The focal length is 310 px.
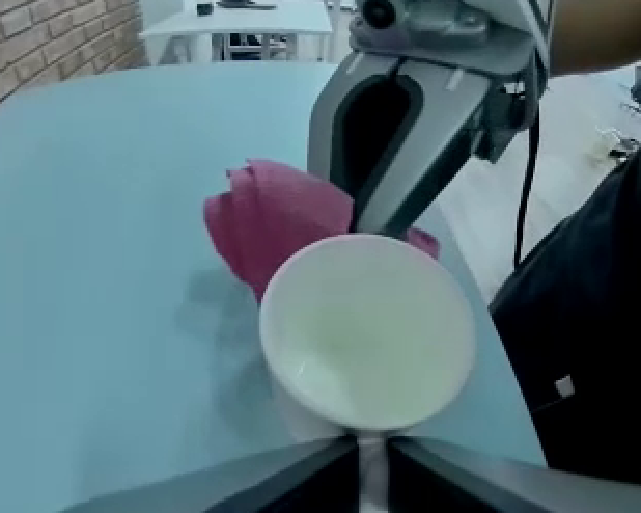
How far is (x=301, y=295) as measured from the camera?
0.370 ft

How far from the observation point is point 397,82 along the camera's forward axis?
0.143 m

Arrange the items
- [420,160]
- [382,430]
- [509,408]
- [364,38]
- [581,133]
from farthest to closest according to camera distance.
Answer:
[581,133], [509,408], [364,38], [420,160], [382,430]

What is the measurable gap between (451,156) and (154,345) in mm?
212

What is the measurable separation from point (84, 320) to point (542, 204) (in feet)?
6.906

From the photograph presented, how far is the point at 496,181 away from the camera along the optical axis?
1.760 m

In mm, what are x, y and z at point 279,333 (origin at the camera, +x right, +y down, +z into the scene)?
(-15, 26, 106)

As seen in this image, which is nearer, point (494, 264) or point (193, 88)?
point (193, 88)

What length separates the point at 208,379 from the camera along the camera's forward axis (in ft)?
0.611

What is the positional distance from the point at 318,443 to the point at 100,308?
205 mm

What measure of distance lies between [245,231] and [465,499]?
0.412 feet

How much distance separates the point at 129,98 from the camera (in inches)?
17.69

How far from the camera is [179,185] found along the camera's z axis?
0.307 meters

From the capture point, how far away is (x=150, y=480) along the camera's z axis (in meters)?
0.144

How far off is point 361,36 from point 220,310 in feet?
0.634

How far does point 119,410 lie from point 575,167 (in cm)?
284.2

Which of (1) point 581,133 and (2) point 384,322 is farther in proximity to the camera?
(1) point 581,133

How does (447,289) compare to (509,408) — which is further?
(509,408)

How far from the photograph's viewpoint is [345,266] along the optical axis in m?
0.117

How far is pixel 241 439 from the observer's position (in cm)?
16.4

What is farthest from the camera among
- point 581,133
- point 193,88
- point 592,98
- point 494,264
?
point 592,98

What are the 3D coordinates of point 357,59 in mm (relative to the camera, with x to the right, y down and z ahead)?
(18, -111, 161)

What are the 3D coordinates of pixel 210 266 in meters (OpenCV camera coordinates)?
(-0.087, 0.008, 0.244)
